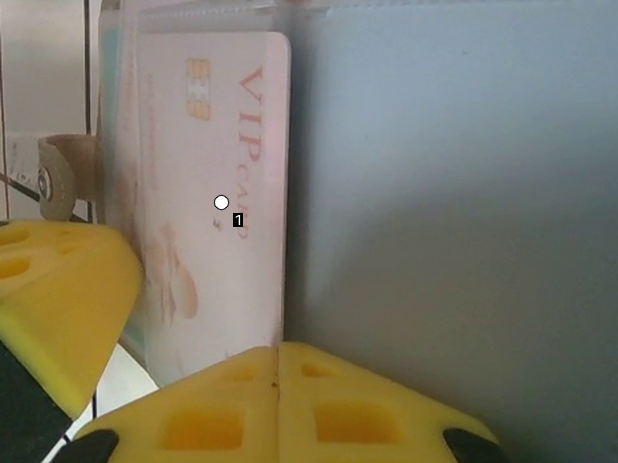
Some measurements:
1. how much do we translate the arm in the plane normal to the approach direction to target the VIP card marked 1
left by 11 mm / up by 23 mm
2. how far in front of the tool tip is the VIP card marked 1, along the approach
21 mm
